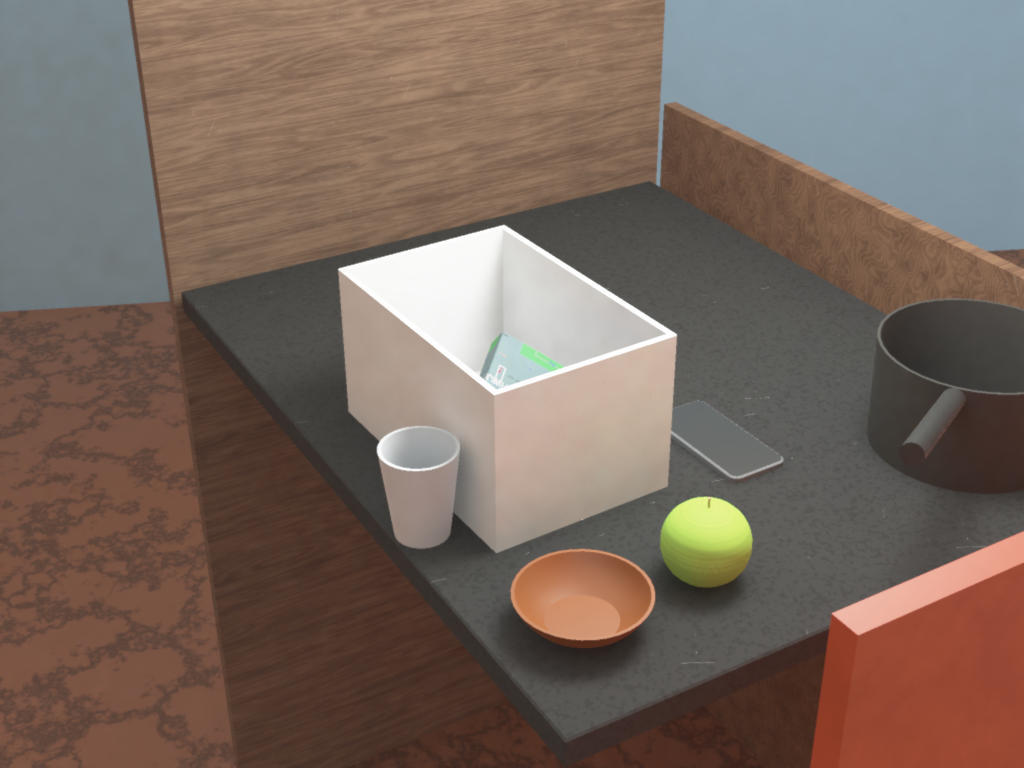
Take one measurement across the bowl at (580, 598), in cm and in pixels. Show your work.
Real size ≈ 12.2 cm
Edges: (511, 598), (654, 598)
Size in the image = 654 − 511 = 143 px
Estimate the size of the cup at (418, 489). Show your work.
Real size ≈ 11.2 cm
Edges: (418, 426), (418, 547)
Size in the image = 547 − 426 = 121 px
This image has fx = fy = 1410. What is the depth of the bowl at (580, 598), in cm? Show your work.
Distance = focal length × real size ÷ size in the image = 1410 × 12.2 ÷ 143 = 120.3 cm
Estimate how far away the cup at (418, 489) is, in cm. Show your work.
Distance = focal length × real size ÷ size in the image = 1410 × 11.2 ÷ 121 = 130.5 cm
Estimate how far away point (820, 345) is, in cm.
164.9
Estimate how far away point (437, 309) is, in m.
1.52
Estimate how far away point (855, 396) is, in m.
1.55
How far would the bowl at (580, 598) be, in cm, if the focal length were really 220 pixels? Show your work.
Distance = focal length × real size ÷ size in the image = 220 × 12.2 ÷ 143 = 18.8 cm
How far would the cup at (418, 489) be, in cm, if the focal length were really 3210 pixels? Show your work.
Distance = focal length × real size ÷ size in the image = 3210 × 11.2 ÷ 121 = 297.1 cm
